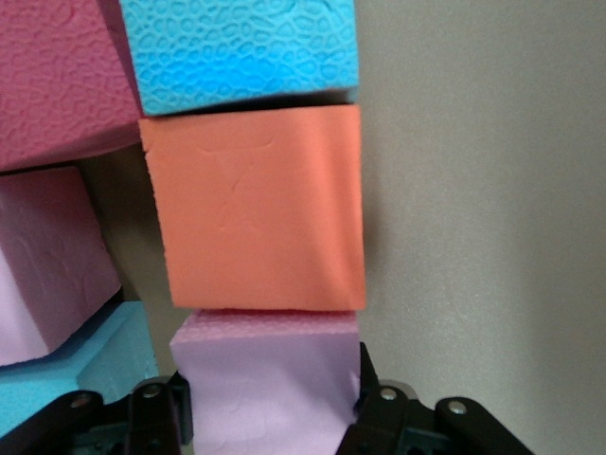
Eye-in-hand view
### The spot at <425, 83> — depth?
145 mm from the camera.

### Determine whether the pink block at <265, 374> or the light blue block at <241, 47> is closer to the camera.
The light blue block is nearer.

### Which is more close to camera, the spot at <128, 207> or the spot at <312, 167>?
That would be the spot at <312, 167>.

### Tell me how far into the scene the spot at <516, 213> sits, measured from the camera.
Around 155 mm.

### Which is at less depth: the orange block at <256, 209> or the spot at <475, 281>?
Looks like the orange block at <256, 209>.

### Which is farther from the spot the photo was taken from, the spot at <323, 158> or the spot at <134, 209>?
I think the spot at <134, 209>.

